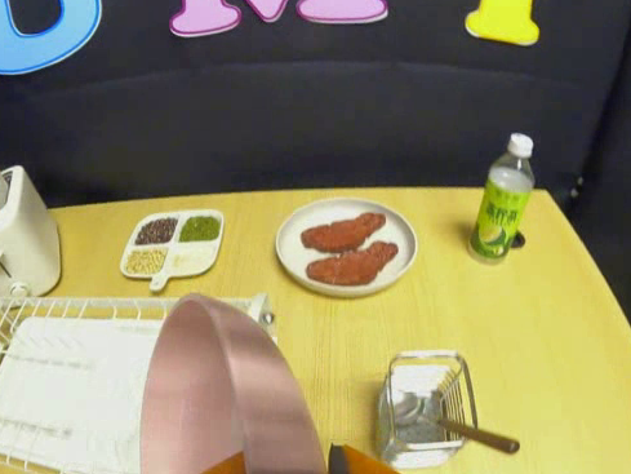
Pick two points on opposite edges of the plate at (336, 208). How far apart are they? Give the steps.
True size ≈ 20.5 cm
Edge pixels: (276, 247), (416, 247)
Size in pixels = 416 - 276 = 140 px
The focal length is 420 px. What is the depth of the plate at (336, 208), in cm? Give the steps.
Depth = focal length · true size / size in pixels = 420 · 20.5 / 140 = 61.5 cm
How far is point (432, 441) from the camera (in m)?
0.38
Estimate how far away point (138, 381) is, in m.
0.47
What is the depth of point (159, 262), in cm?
62.2
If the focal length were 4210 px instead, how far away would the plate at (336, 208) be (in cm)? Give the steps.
Depth = focal length · true size / size in pixels = 4210 · 20.5 / 140 = 616.5 cm
